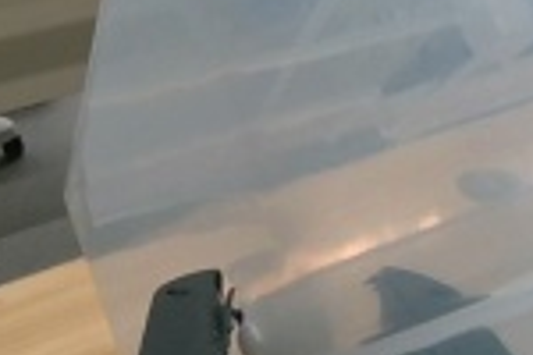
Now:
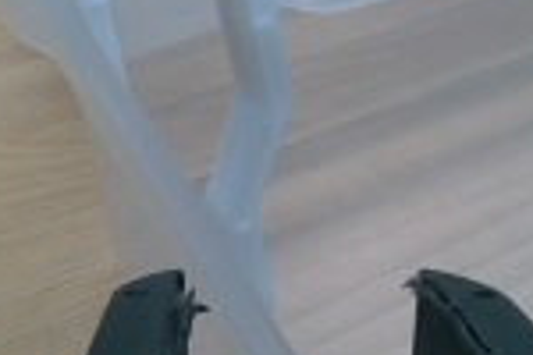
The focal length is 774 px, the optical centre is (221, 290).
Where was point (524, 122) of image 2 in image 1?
out of view
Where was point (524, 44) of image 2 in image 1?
out of view
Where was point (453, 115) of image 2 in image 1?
out of view
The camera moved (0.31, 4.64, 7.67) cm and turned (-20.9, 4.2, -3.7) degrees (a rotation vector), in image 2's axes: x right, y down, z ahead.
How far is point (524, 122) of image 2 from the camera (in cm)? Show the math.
Same point in image 1: out of view, so can't triangulate
Estimated depth ~ 26.3 cm
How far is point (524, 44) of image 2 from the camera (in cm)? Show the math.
Same point in image 1: out of view, so can't triangulate
Estimated depth ~ 28.5 cm
